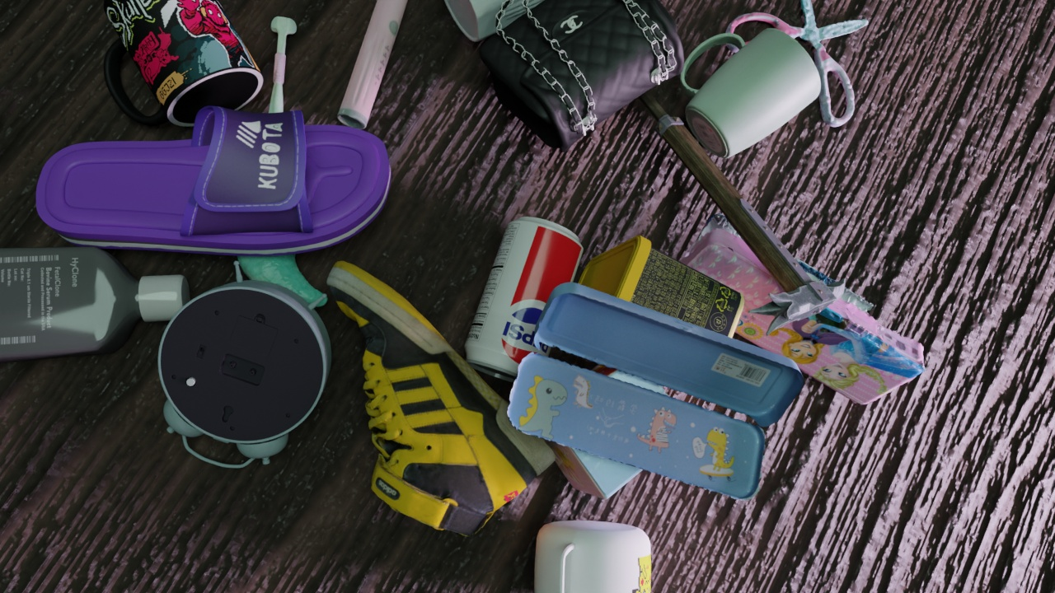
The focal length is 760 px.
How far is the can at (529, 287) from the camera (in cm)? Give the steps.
Edges: (551, 221), (494, 376)
Real size across the view ≈ 14.1 cm
Size in the image = √((551 − 494)² + (376 − 221)²) = 165 px
Depth = focal length × real size ÷ size in the image = 760 × 14.1 ÷ 165 = 64.9 cm
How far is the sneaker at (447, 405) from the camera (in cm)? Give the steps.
Edges: (328, 275), (529, 485)
Real size across the view ≈ 23.2 cm
Size in the image = √((529 − 328)² + (485 − 275)²) = 291 px
Depth = focal length × real size ÷ size in the image = 760 × 23.2 ÷ 291 = 60.6 cm
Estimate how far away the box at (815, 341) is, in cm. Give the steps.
Edges: (690, 249), (911, 380)
Real size across the view ≈ 23.8 cm
Size in the image = √((911 − 690)² + (380 − 249)²) = 257 px
Depth = focal length × real size ÷ size in the image = 760 × 23.8 ÷ 257 = 70.4 cm
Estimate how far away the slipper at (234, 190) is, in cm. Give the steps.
Edges: (39, 172), (388, 192)
Real size across the view ≈ 26.6 cm
Size in the image = √((388 − 39)² + (192 − 172)²) = 350 px
Depth = focal length × real size ÷ size in the image = 760 × 26.6 ÷ 350 = 57.8 cm
